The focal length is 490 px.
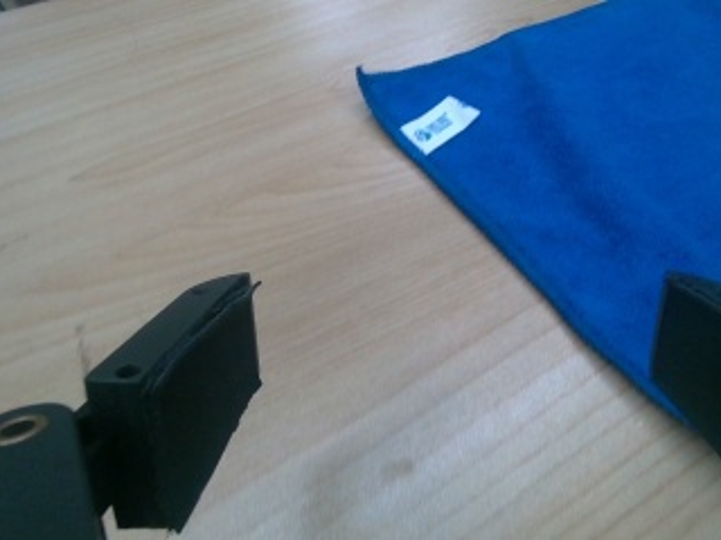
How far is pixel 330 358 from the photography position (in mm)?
163

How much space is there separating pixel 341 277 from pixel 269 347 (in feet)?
0.118

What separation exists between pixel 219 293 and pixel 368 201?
0.396ft

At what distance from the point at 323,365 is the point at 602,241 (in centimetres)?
11.3

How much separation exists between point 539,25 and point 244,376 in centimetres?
26.5

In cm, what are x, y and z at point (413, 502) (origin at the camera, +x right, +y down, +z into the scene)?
(1.5, 6.5, 13.4)

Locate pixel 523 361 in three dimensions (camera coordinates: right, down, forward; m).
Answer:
(0.053, 0.030, 0.155)

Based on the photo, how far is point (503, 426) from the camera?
0.471 ft

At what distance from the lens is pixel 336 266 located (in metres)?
0.184

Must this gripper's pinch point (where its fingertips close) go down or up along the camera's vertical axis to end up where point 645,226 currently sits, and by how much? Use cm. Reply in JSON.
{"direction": "up", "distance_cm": 2.5}

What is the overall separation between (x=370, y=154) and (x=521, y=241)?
3.12 inches

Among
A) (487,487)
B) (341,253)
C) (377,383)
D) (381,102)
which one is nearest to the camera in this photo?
(487,487)

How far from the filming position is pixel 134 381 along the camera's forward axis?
0.064 m

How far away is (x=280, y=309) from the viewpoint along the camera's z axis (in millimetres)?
176

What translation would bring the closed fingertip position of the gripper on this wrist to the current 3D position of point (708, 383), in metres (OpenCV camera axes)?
(0.040, 0.012, -0.034)

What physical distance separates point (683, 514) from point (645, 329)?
0.187 ft

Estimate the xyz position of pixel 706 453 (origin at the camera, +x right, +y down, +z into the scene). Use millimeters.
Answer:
(100, 54, 133)

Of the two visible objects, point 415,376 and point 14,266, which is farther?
point 14,266

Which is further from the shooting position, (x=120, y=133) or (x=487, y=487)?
(x=120, y=133)

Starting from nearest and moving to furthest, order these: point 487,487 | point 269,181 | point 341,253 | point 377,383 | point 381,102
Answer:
point 487,487
point 377,383
point 341,253
point 269,181
point 381,102

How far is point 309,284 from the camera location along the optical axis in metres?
0.181

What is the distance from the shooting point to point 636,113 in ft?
0.719

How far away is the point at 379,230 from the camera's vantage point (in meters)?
0.193

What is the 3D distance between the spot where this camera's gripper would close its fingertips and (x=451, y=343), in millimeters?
53

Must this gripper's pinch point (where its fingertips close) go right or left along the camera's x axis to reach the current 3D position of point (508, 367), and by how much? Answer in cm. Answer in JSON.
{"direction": "right", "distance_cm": 2.8}

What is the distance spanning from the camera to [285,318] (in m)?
0.173

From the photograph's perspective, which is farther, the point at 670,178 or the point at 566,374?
the point at 670,178
